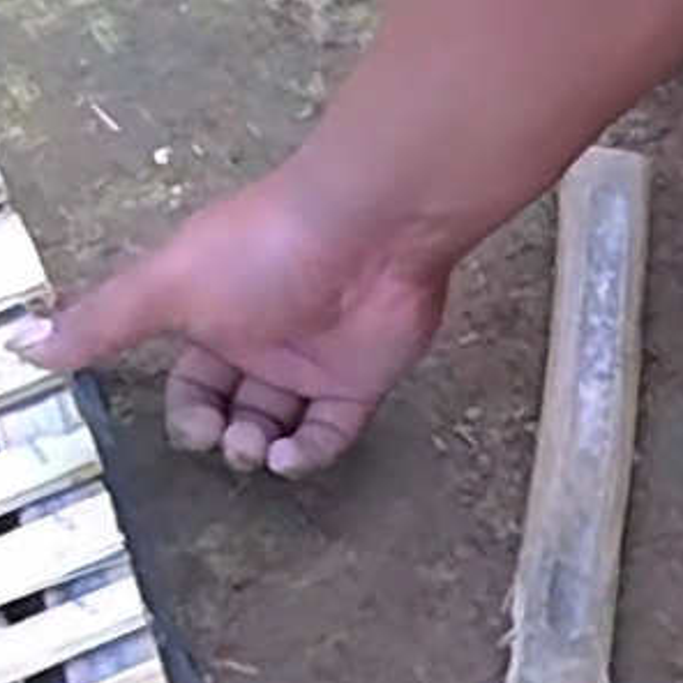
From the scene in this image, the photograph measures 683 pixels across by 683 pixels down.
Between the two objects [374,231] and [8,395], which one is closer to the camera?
[374,231]

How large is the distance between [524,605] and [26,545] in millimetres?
174

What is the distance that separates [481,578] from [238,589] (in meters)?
0.09

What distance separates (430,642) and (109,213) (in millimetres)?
233

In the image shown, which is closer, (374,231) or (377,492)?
(374,231)

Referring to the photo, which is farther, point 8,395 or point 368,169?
point 8,395

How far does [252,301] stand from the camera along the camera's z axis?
466 millimetres

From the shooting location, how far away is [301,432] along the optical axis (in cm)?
50.9

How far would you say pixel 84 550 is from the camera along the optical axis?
499 mm

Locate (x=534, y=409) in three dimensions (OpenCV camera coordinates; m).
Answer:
(0.075, 0.027, 0.557)

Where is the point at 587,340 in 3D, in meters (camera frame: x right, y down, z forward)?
(0.095, 0.000, 0.547)

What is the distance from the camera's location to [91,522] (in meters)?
0.51

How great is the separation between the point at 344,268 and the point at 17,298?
156 mm

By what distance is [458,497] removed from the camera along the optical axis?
543mm

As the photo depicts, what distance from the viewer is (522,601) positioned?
501 mm

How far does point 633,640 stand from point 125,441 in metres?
0.20

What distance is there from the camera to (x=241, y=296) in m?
0.47

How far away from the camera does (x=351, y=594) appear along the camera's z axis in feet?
1.72

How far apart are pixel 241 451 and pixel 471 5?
184mm

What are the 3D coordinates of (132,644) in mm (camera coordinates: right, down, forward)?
(-69, 100, 482)

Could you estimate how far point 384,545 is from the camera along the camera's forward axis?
1.749ft
